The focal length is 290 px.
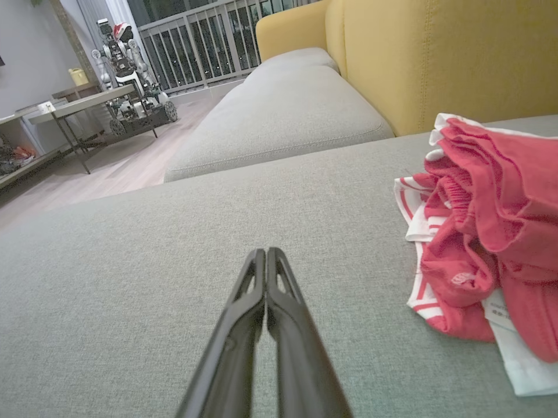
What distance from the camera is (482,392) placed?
14.9cm

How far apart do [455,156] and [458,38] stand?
0.43 meters

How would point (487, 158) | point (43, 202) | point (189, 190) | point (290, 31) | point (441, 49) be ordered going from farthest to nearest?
point (290, 31), point (43, 202), point (441, 49), point (189, 190), point (487, 158)

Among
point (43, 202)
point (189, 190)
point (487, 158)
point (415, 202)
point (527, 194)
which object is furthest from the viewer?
point (43, 202)

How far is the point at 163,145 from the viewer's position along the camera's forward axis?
7.699 ft

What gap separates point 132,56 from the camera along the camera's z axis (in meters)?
2.82

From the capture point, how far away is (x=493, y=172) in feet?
0.55

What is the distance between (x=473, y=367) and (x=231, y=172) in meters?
0.40

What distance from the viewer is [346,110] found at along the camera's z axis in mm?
726

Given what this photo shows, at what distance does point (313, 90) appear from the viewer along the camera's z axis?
950 millimetres

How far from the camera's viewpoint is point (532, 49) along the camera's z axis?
504mm

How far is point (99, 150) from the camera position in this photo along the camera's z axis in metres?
2.70

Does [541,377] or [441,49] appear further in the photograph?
[441,49]

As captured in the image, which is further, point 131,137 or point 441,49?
point 131,137

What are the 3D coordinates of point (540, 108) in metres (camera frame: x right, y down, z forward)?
(0.482, -0.185, 0.552)

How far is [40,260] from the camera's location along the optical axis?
13.63 inches

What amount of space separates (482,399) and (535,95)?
61.1 cm

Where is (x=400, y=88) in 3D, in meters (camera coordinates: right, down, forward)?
(0.253, -0.252, 0.634)

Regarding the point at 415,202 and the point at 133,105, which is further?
the point at 133,105

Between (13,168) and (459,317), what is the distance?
292.8 cm

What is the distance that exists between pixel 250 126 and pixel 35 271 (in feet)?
1.82

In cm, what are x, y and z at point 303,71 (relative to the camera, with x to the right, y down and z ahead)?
(10.6, -61.6, 134.6)

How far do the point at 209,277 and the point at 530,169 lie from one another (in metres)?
0.23
